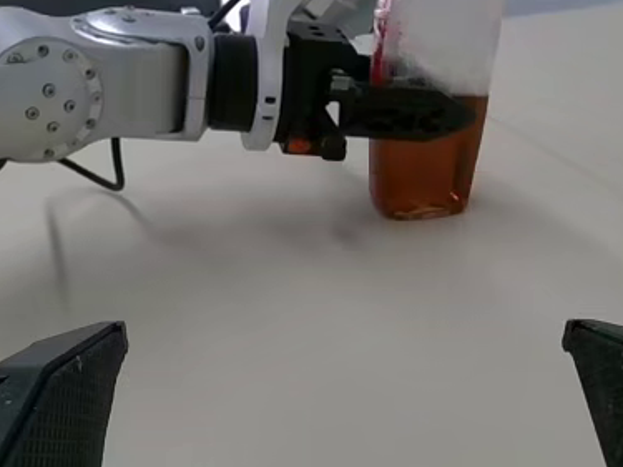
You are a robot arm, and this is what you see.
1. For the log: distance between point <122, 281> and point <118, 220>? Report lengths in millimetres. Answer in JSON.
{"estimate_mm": 72}
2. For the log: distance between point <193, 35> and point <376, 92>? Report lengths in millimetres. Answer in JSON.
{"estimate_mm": 99}
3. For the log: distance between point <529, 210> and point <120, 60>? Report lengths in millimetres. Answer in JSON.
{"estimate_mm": 259}
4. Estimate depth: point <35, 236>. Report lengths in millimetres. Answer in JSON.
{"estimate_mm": 397}
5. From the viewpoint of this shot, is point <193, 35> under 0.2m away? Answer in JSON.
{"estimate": false}
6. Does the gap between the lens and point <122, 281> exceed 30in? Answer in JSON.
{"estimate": false}
